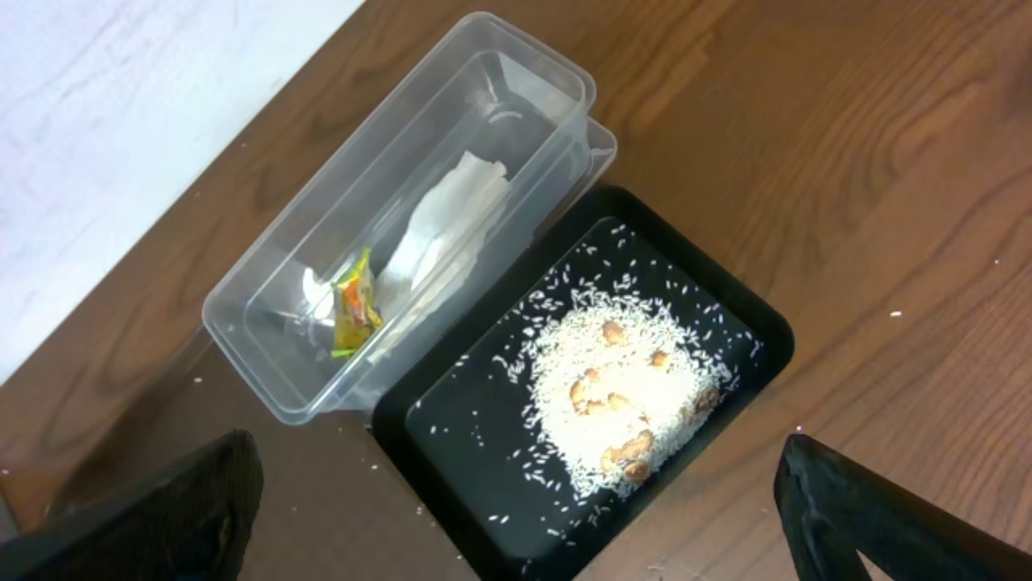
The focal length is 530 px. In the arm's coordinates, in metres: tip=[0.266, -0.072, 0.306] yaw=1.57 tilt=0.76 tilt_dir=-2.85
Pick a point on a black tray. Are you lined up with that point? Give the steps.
Black tray: at (457, 394)
Going straight down, the gripper lands at: (625, 456)
Gap right in the picture ≈ -0.133 m
Gap up in the picture ≈ 0.047 m
Picture right, in the arm's axes = (cos(yaw), sin(yaw)) = (cos(1.57), sin(1.57)) = (0.001, 1.000)
Picture up, in the arm's axes = (-sin(yaw), cos(yaw)) = (-1.000, 0.001)
Move = gap right × picture right + gap up × picture up = -0.133 × (0.001, 1.000) + 0.047 × (-1.000, 0.001) = (-0.047, -0.133) m
Target = tip + move = (0.266, -0.072) + (-0.047, -0.133) = (0.219, -0.205) m
Distance to move = √((-0.047)² + (-0.133)²) = 0.141 m
Lined up (within 0.02 m)? 0.141 ≥ 0.02, so no
